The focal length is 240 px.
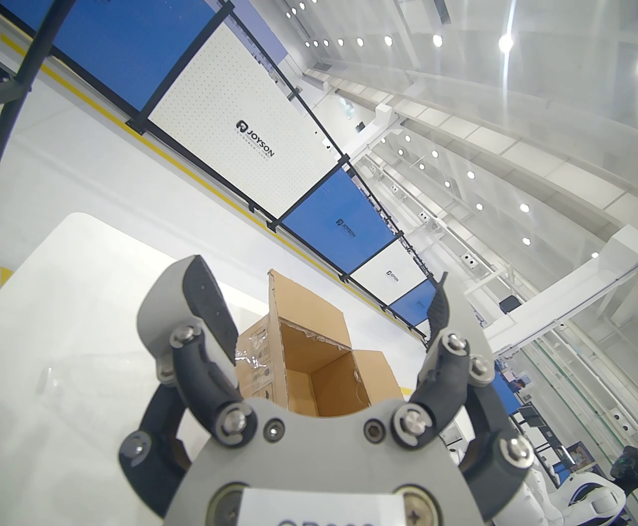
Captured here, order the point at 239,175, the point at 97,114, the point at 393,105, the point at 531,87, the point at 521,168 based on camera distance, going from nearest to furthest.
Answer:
the point at 97,114 → the point at 239,175 → the point at 531,87 → the point at 521,168 → the point at 393,105

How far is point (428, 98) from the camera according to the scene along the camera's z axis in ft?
20.197

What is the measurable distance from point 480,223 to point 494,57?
163.22 inches

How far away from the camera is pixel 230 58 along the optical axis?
1749 millimetres

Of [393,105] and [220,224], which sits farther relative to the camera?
[393,105]

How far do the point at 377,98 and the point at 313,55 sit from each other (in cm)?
300.6

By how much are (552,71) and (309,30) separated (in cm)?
705.1

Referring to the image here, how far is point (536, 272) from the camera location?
6.026m

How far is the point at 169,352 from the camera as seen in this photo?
7.7 cm

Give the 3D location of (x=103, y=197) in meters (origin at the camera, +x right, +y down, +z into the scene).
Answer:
(-1.229, -0.362, 1.254)

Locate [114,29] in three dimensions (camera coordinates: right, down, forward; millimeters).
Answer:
(-1468, -1629, 1457)

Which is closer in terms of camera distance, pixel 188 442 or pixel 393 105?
pixel 188 442

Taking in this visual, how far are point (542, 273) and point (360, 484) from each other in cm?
820.3

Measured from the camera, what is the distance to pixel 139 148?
177.0 centimetres

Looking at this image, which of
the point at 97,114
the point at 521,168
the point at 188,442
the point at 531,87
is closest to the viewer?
the point at 188,442

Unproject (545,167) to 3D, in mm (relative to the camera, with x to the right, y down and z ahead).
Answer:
(4586, -1993, 4656)

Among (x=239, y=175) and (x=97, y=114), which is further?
(x=239, y=175)

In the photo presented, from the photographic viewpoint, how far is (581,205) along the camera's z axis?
452.1cm

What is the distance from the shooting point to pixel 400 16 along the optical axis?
16.306 ft

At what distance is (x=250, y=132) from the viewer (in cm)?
212.9

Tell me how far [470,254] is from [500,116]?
3.486m

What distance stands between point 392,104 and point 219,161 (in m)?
6.517

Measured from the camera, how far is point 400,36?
5.332 meters
